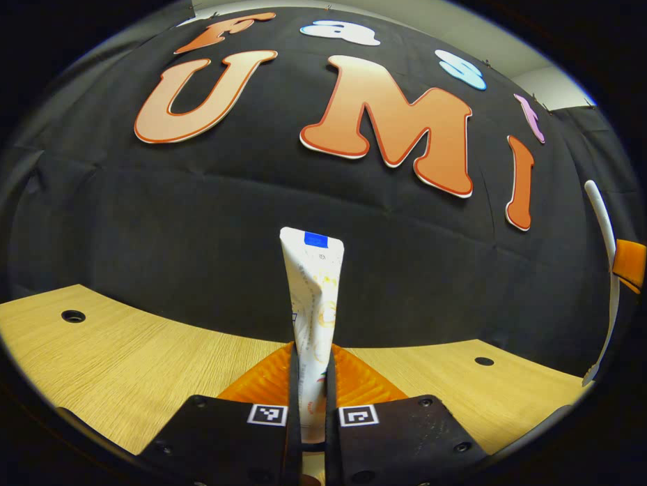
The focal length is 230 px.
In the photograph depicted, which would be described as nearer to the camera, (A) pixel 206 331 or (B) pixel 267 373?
(B) pixel 267 373

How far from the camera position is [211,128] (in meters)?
0.332

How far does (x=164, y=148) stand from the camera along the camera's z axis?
32.5cm

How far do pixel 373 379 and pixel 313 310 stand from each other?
49mm

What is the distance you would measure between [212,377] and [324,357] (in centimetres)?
27.0

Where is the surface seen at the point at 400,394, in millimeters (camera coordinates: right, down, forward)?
(33, 70, 68)

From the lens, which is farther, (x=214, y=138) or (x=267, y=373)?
(x=214, y=138)

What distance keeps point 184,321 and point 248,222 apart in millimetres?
285

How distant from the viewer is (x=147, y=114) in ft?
1.004

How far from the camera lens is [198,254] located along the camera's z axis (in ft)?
1.195

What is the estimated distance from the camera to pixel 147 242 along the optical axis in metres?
0.345

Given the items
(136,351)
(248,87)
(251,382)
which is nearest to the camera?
(251,382)

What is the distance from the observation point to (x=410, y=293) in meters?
0.436

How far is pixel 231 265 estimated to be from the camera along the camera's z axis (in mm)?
376

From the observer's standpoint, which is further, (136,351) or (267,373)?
(136,351)

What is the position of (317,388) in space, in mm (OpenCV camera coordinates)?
(-1, 79, 86)

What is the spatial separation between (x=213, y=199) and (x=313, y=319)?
13.38 inches

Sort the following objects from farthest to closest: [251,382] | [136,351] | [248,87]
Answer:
1. [248,87]
2. [136,351]
3. [251,382]

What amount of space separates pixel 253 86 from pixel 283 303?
503 millimetres

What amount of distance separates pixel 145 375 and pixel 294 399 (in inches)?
11.53

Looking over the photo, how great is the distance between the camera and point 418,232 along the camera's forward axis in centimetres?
41.2

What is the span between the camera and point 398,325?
1.470 feet

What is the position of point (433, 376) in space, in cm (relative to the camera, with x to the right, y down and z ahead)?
(22.5, 29.5, 32.8)
